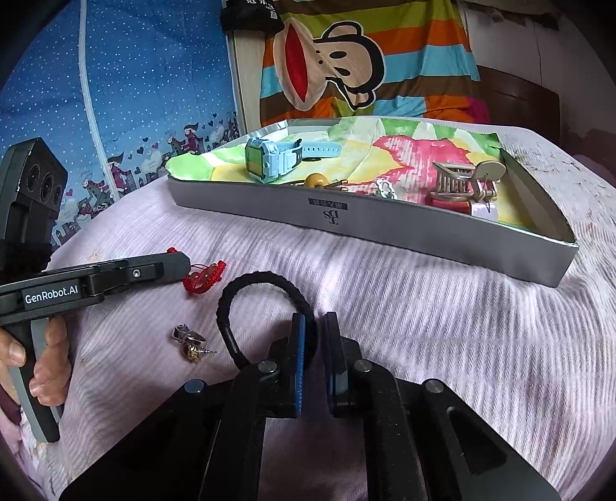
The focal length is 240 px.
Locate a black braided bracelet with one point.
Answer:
(250,280)

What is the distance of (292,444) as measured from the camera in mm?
72

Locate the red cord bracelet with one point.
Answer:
[205,276]

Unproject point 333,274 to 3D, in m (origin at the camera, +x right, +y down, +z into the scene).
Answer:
(0.012, 0.008, 0.122)

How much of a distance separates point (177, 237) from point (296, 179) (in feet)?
0.400

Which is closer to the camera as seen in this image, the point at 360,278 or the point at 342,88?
the point at 360,278

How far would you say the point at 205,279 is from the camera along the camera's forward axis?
5.18 inches

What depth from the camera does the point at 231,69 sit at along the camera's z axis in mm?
887

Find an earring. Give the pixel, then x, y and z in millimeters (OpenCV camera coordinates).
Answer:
[189, 340], at (-64, 43, 110)

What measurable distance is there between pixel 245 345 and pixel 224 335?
0.012 meters

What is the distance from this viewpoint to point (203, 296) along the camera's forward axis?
13.5 centimetres

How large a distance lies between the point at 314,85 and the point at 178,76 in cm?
72.6

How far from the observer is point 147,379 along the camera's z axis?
0.300 ft

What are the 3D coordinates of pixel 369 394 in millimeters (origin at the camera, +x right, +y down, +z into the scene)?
(19, 42, 64)

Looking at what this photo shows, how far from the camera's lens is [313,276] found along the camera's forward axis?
0.125m

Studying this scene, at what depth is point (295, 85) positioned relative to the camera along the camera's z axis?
1.074 metres

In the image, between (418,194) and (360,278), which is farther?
(418,194)

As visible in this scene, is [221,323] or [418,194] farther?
[418,194]

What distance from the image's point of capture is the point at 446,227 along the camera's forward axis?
0.106 m

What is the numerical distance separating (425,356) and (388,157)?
0.245m
